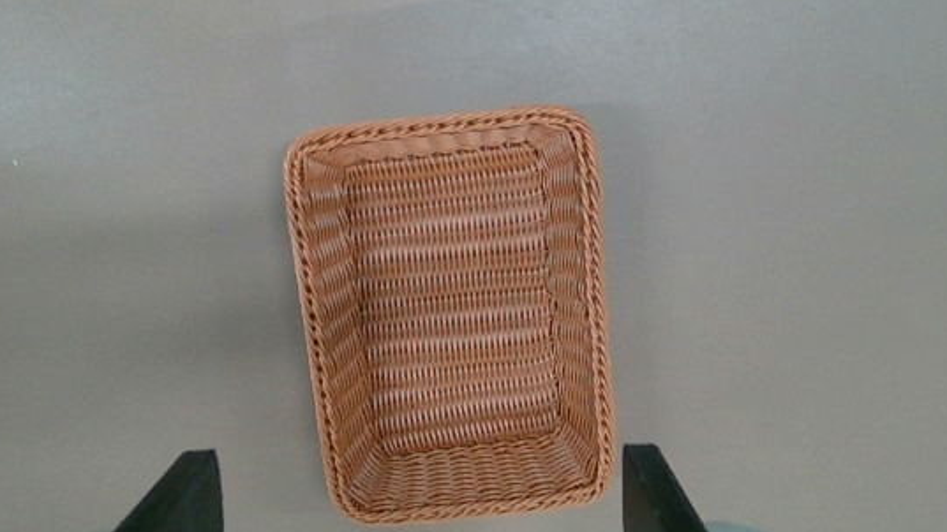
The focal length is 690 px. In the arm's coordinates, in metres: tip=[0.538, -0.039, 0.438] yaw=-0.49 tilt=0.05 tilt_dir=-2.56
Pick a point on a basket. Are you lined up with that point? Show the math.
Basket: at (447, 233)
Spot straight below the gripper: (462, 200)
Gap right in the picture ~ -0.014 m
Gap up in the picture ~ -0.029 m
Picture right, in the arm's axes = (cos(yaw), sin(yaw)) = (cos(-0.49), sin(-0.49)) = (0.882, -0.471)
Picture up, in the arm's axes = (-sin(yaw), cos(yaw)) = (0.471, 0.882)
Move = gap right * picture right + gap up * picture up = -0.014 * (0.882, -0.471) + (-0.029) * (0.471, 0.882) = (-0.026, -0.019) m
Target = tip + move = (0.538, -0.039) + (-0.026, -0.019) = (0.512, -0.058) m
Length of the move = sqrt((-0.026)**2 + (-0.019)**2) = 0.032 m
Lined up (within 0.02 m)? 0.032 >= 0.02, so no
